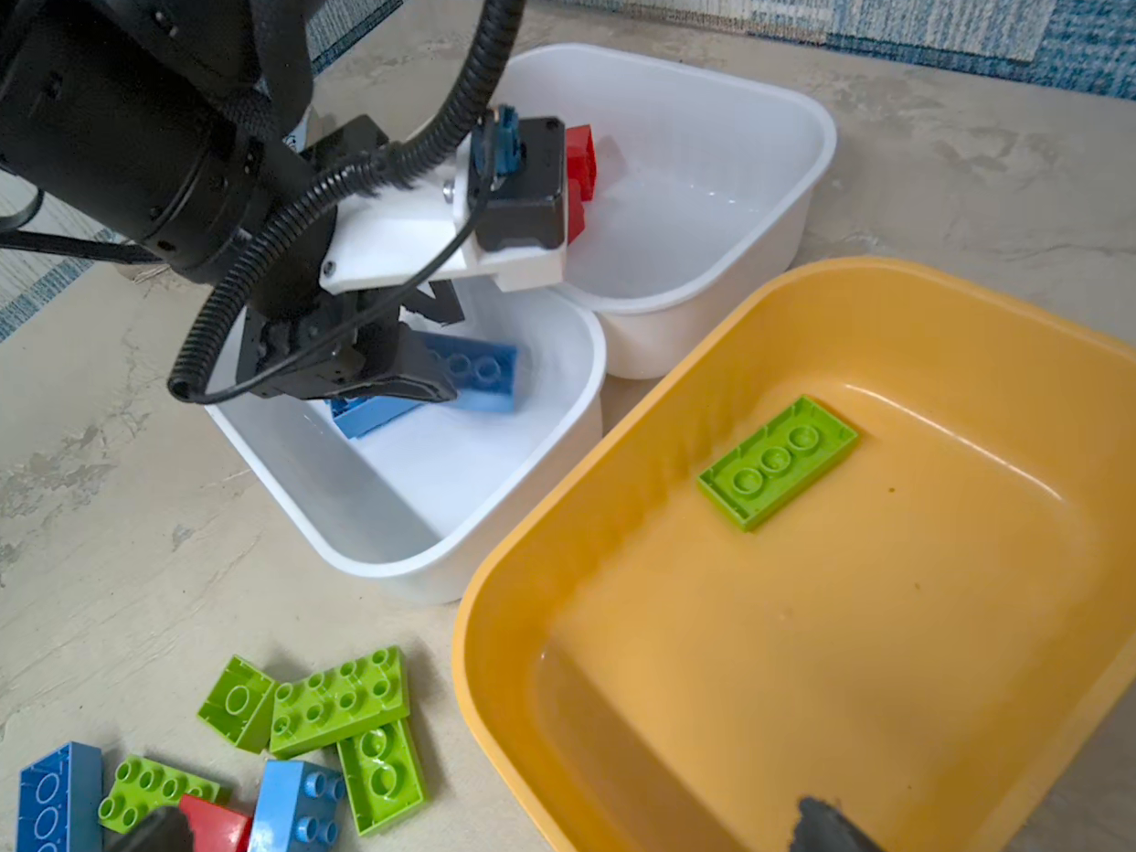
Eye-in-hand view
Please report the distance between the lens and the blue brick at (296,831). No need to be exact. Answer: 0.25 m
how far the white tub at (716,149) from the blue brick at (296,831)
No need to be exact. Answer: 0.40 m
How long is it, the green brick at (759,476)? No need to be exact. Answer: 0.07 m
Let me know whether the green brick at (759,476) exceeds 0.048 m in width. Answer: Nope
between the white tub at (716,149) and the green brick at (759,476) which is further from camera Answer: The white tub
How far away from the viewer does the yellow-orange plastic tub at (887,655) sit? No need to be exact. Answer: 0.24 m
